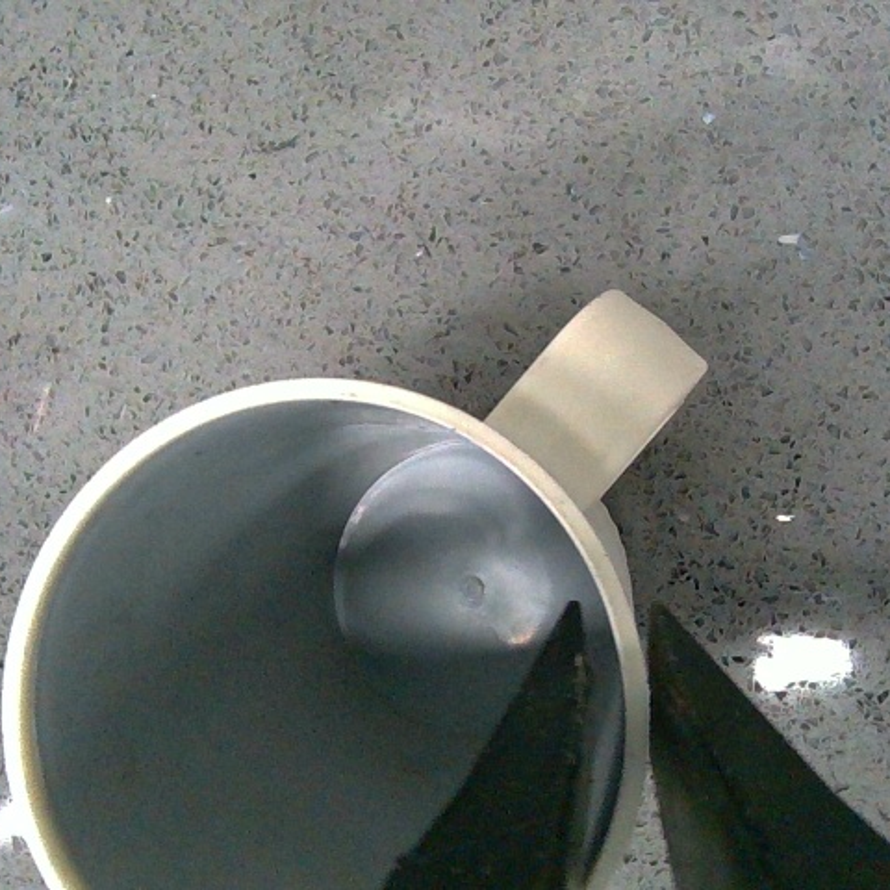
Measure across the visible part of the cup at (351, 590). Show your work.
Actual size ≈ 7.2 cm
Endpoints: (25, 590), (629, 590)
Apparent size = 629 − 25 = 604 px
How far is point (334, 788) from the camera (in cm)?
13.1
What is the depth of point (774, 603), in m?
0.173
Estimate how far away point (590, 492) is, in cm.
9.9
